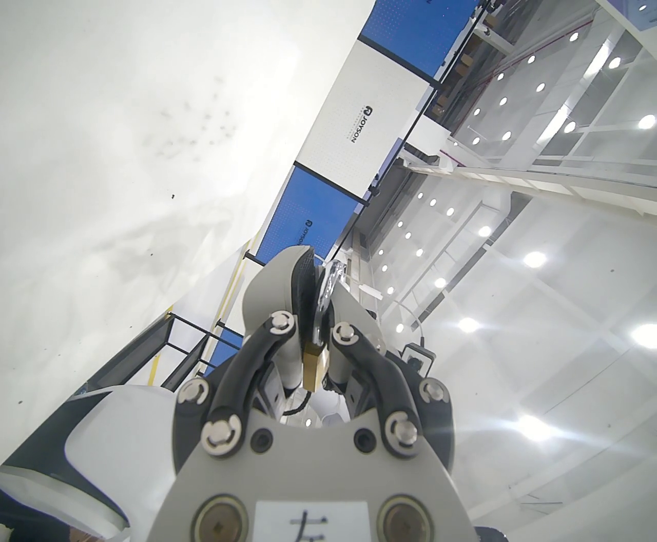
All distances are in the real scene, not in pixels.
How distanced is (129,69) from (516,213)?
8799 mm

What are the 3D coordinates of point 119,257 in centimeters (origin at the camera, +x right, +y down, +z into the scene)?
(-17.4, -1.2, 20.6)

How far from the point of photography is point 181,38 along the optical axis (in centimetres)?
13.8

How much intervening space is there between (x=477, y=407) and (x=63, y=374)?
805.0cm

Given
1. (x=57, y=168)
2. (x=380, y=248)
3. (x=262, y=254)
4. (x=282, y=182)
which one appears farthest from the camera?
(x=380, y=248)

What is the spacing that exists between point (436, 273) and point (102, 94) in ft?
30.125

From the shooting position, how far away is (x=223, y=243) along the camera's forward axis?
46.8 cm

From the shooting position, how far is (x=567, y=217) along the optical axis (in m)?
5.481

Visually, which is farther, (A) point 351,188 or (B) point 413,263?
(B) point 413,263

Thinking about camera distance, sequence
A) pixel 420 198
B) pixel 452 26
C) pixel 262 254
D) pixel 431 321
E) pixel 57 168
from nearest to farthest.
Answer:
pixel 57 168
pixel 452 26
pixel 262 254
pixel 431 321
pixel 420 198

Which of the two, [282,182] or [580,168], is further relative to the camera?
[580,168]

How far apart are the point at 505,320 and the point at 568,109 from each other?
5430 millimetres

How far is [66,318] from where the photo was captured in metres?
0.186

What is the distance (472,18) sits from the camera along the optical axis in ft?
7.576

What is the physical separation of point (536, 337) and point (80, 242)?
7.690 metres

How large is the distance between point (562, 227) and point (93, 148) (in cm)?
808.2

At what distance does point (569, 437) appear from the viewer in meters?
4.532

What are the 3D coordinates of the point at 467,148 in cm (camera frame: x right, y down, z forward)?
(486.2, -407.3, 786.0)

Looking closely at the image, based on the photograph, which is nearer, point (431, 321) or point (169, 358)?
point (169, 358)

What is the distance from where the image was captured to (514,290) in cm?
622.3

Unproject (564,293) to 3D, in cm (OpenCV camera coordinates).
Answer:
(542.3, 48.2, 512.8)

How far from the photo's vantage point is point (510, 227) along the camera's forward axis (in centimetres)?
670.3

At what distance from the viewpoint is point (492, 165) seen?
742.0 cm
